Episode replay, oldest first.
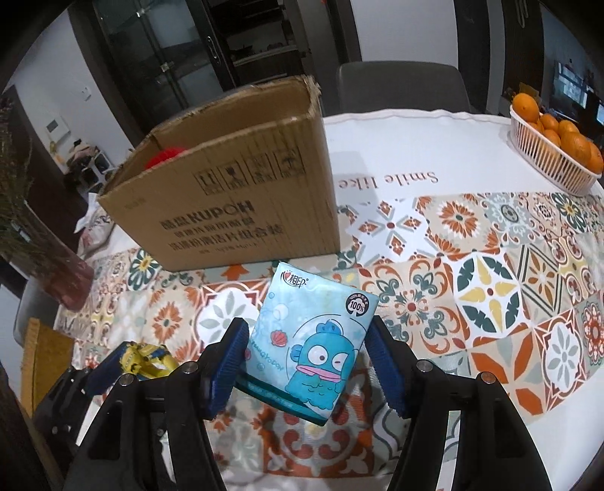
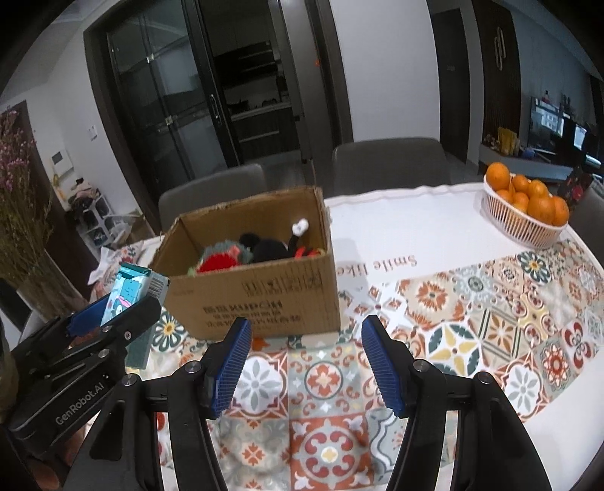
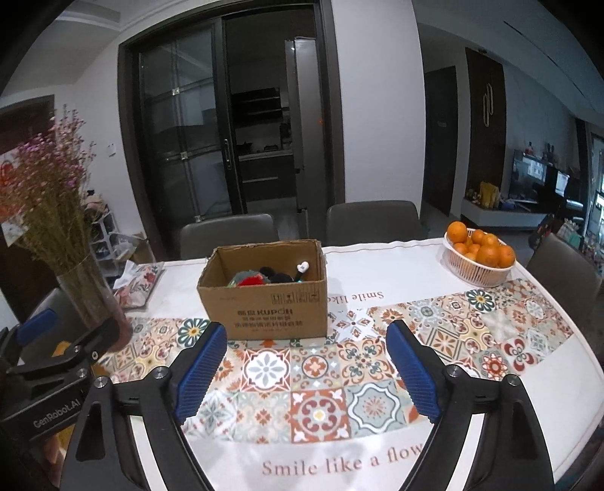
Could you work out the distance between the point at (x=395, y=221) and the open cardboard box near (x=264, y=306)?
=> 618 millimeters
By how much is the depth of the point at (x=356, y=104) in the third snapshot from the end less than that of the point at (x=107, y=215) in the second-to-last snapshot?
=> 821 millimeters
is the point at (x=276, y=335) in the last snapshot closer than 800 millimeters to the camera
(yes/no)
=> Yes
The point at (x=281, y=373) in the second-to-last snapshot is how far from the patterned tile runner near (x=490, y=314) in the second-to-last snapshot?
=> 325 millimeters
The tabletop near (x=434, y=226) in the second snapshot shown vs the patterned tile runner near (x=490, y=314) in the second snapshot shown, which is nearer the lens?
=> The patterned tile runner
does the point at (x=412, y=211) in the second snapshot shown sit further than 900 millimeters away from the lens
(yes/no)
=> No
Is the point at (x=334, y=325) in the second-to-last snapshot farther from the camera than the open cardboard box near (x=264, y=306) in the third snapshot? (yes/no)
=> No
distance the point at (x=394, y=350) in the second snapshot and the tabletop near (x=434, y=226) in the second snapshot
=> 433 millimeters
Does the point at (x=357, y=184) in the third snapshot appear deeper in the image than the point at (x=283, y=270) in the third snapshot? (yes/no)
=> Yes
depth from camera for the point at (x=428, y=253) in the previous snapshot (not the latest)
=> 384 millimeters
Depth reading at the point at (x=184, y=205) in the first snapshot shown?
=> 176 millimeters
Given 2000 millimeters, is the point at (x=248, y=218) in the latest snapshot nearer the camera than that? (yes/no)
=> Yes
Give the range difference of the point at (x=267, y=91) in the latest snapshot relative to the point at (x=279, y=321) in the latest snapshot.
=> 2257 millimeters
